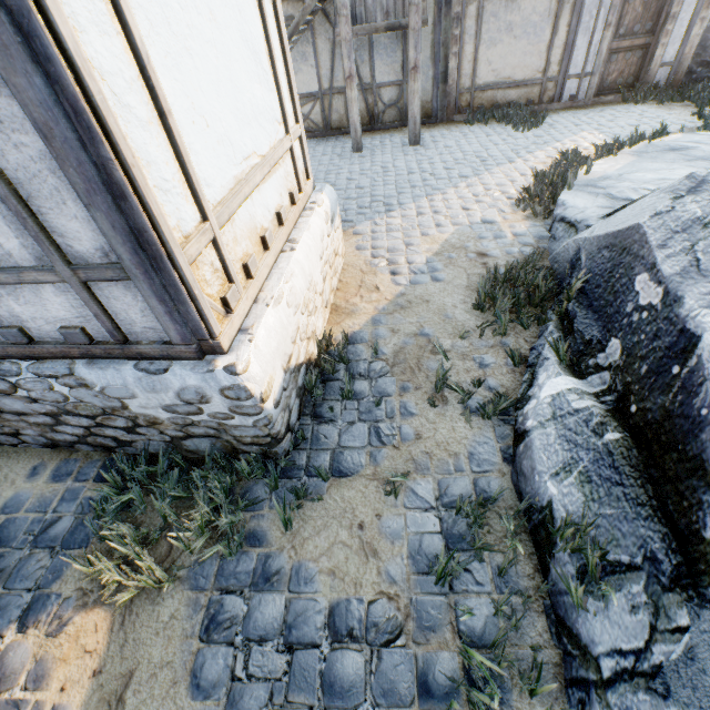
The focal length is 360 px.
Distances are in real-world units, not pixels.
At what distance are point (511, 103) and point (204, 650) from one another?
1223 cm

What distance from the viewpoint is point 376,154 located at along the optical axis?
841 cm

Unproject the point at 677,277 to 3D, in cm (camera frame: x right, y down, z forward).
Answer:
(212, -51, 234)

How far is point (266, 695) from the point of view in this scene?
189cm

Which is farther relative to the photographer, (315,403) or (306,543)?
(315,403)

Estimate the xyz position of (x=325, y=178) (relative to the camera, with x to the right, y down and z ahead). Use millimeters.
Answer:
(-633, -3812, 7648)

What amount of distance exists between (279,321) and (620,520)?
2547 mm

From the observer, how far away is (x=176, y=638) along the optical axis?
2.11m

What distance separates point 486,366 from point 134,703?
131 inches

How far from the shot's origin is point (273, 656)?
1998 mm

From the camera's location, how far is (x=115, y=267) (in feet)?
6.25

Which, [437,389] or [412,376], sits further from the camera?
[412,376]

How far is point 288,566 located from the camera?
7.60ft

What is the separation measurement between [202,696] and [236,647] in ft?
0.81

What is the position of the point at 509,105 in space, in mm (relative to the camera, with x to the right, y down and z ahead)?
(4131, -6648, 9477)

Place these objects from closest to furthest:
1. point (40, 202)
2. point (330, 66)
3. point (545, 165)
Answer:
point (40, 202) < point (545, 165) < point (330, 66)

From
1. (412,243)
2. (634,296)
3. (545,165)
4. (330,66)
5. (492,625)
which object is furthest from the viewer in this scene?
(330,66)

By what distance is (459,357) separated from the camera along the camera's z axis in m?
3.46

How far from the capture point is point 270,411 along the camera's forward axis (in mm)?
2512

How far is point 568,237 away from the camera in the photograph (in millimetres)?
4195

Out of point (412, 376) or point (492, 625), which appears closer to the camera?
point (492, 625)

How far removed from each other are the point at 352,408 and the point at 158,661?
203cm

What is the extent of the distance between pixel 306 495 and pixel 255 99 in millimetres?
3153
